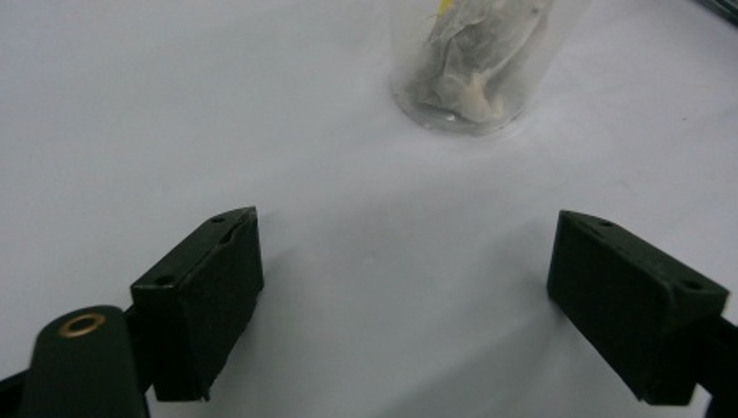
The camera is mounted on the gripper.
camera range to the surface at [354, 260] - 11cm
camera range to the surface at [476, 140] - 13cm
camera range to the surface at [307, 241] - 11cm
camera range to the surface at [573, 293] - 8cm
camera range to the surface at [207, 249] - 7cm
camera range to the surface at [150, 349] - 6cm
